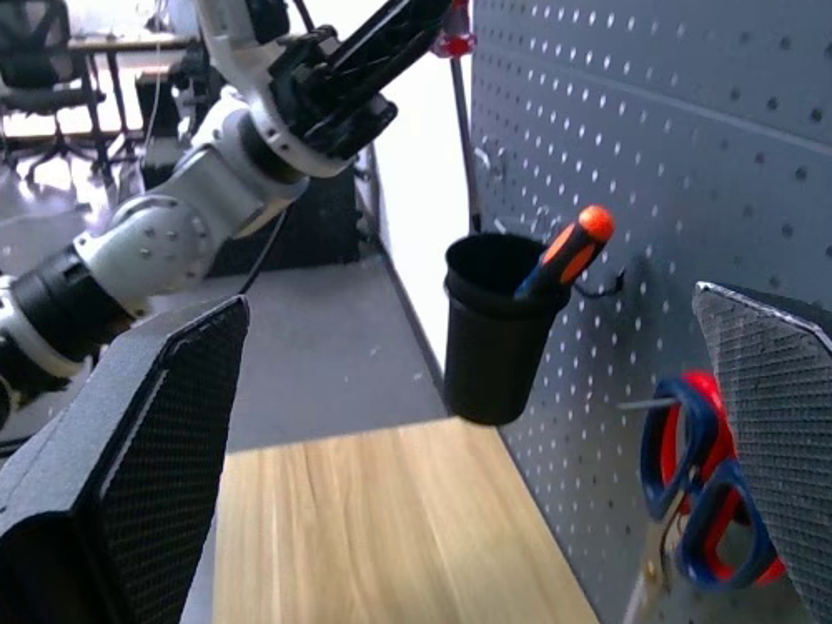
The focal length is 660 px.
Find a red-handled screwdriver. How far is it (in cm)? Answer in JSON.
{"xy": [586, 235], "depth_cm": 37.0}
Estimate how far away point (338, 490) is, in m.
0.62
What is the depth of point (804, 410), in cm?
7.8
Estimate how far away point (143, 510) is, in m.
0.07
